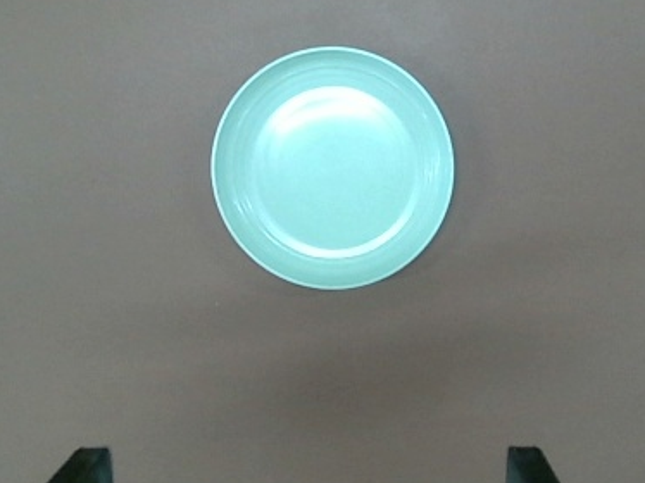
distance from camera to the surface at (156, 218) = 58 centimeters
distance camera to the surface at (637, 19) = 53 centimeters
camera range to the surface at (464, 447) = 60 centimeters
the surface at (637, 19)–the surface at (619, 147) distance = 11 centimeters
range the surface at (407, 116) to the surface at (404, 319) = 18 centimeters
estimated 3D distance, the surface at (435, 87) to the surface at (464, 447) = 32 centimeters
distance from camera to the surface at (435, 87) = 55 centimeters
